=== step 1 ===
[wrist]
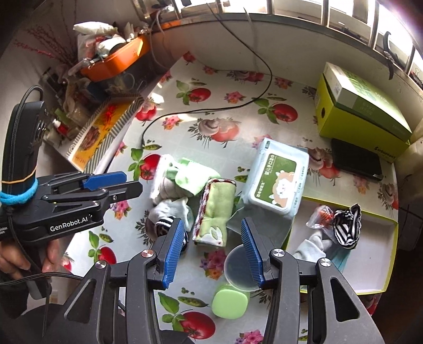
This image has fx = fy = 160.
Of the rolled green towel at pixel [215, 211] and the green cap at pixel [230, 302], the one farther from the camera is the rolled green towel.
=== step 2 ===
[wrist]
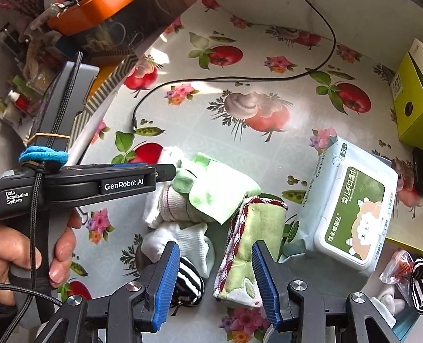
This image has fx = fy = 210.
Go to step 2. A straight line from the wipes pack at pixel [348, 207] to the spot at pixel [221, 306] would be 17 cm long.
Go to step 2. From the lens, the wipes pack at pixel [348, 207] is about 15 cm away.
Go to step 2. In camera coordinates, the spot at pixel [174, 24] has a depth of 33 cm.
